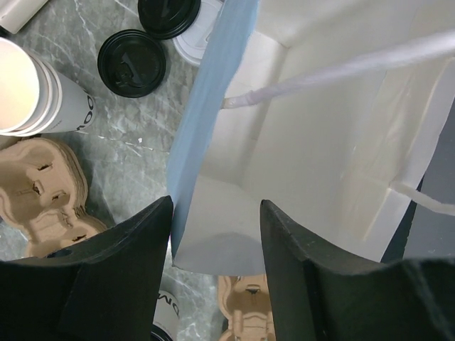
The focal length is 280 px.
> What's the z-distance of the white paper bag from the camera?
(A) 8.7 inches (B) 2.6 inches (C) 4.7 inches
A
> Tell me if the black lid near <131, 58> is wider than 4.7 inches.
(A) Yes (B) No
B
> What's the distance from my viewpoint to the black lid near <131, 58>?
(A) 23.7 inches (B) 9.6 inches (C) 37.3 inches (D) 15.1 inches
D
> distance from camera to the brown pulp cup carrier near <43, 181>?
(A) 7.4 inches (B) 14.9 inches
B
